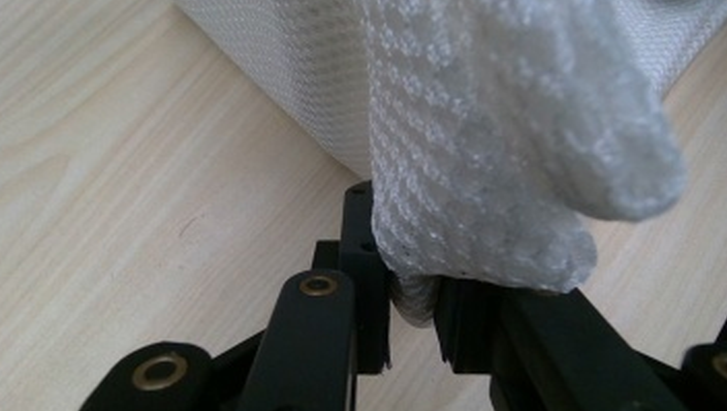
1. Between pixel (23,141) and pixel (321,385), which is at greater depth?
Pixel (23,141)
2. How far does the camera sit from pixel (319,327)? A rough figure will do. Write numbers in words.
Seven centimetres
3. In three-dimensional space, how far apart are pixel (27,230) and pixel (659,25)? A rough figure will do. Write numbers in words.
Twenty-eight centimetres
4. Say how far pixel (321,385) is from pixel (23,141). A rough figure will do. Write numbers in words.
Nineteen centimetres
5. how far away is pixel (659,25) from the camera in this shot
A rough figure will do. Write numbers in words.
Twenty centimetres
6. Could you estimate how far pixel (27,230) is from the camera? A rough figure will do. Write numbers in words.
Seventeen centimetres
